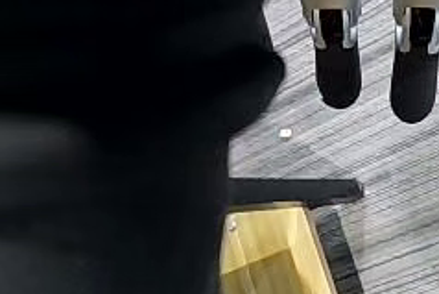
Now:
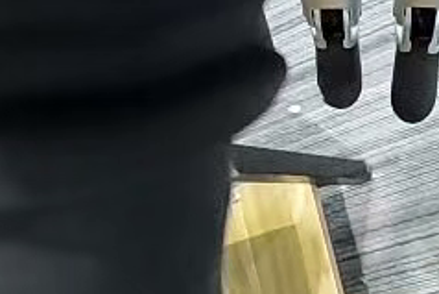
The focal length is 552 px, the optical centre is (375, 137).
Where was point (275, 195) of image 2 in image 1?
[270, 221]
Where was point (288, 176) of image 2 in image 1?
[281, 202]
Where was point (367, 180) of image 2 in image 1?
[360, 197]
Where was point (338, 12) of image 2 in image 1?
on the gripper
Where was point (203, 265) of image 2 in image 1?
on the gripper
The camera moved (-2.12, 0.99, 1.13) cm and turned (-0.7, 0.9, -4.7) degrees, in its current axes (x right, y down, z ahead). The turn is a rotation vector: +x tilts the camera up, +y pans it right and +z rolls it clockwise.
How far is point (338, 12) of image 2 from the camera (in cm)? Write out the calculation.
Same point in image 1: it moves with the camera, so can't triangulate
Estimated depth ~ 15.5 cm
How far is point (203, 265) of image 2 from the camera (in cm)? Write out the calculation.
Same point in image 1: it moves with the camera, so can't triangulate
Estimated depth ~ 6.3 cm
